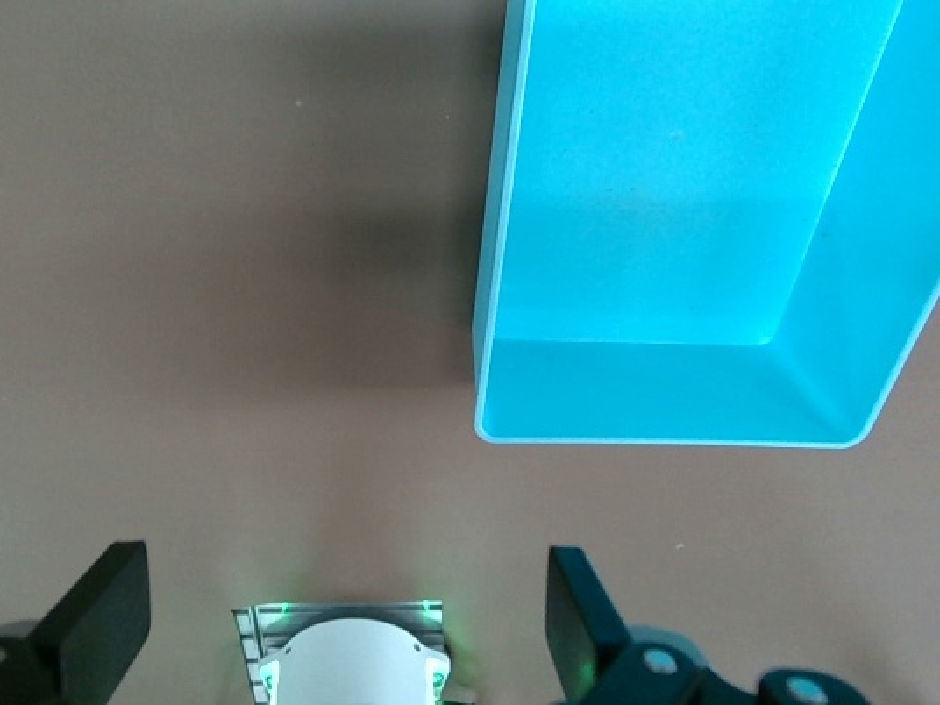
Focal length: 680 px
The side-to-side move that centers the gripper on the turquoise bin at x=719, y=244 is 22.7 centimetres to the right.
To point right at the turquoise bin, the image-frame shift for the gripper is up.
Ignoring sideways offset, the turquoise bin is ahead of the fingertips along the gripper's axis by 29.3 centimetres.
